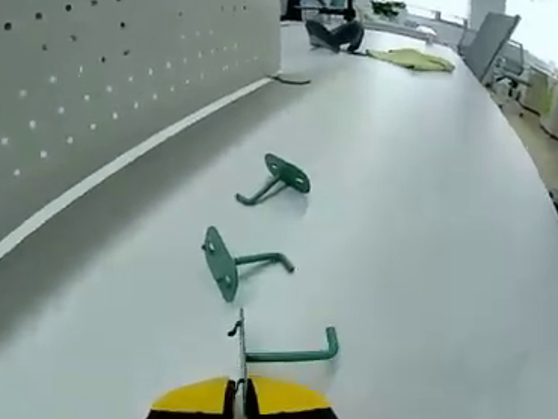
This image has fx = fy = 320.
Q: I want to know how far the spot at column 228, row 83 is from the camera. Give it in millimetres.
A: 393 mm.
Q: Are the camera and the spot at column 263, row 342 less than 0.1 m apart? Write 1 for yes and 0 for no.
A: 0
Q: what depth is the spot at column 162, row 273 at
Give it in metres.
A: 0.172 m.
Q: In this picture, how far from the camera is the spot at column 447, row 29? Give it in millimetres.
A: 4319 mm.
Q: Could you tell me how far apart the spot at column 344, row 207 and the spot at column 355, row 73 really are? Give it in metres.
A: 0.457 m.
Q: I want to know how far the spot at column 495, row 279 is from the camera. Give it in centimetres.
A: 17.4 cm.
